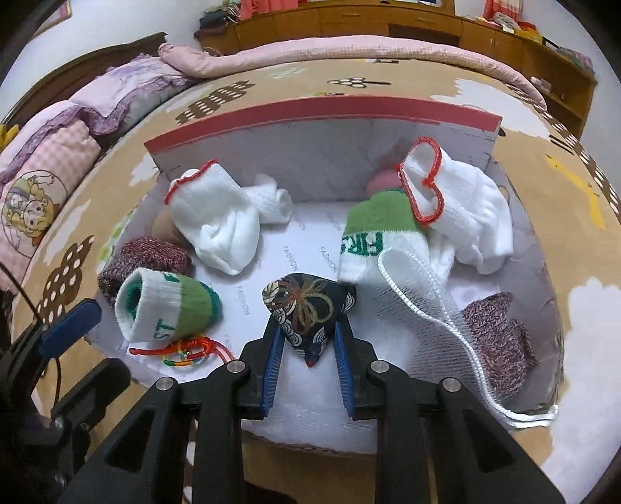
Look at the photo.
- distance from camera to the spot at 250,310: 15cm
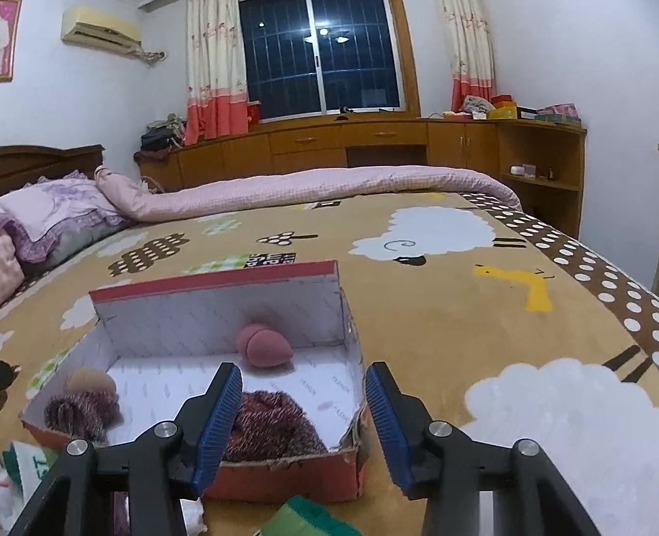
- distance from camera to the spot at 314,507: 12cm
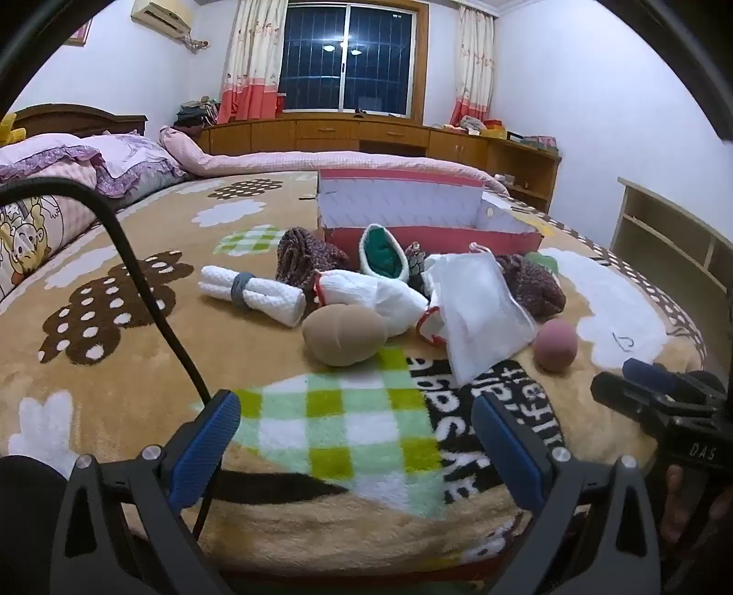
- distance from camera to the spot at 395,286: 19cm
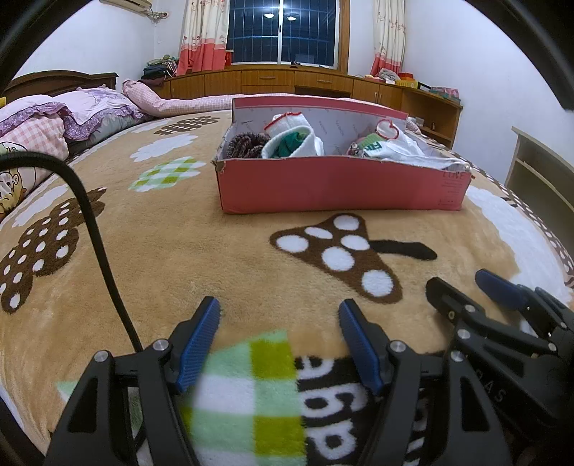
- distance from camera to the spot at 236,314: 11cm
